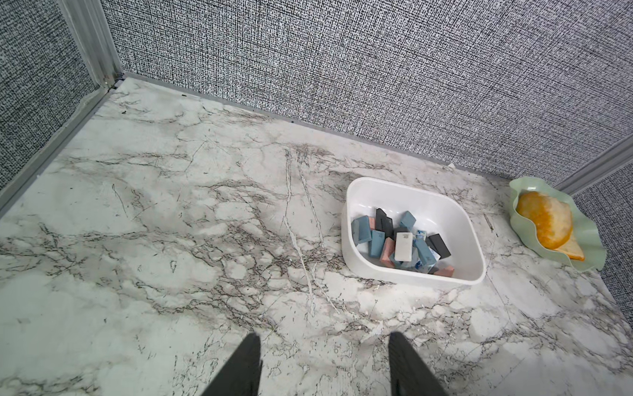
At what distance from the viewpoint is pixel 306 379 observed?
0.30 m

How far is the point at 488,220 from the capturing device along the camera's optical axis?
22.07 inches

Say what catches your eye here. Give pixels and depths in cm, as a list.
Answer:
- white storage box (400, 195): 46.6 cm
- pale green scalloped dish (588, 260): 50.6 cm

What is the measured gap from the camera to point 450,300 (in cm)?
42.2

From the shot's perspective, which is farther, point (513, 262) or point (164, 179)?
point (513, 262)

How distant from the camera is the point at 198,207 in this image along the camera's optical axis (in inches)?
15.30

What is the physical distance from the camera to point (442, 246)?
467mm

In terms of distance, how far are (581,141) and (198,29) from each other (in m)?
0.92

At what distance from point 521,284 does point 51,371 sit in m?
0.71

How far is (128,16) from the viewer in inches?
18.09

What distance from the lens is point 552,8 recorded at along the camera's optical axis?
0.43 m

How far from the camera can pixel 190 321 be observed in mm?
305

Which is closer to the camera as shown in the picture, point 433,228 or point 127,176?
point 127,176

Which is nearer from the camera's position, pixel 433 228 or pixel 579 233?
pixel 433 228

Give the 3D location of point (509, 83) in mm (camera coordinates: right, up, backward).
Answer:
(408, 227, -525)

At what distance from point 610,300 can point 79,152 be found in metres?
1.05

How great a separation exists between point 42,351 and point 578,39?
90.3 cm

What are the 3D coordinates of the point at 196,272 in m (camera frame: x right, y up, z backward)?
(-0.162, -0.094, -0.338)
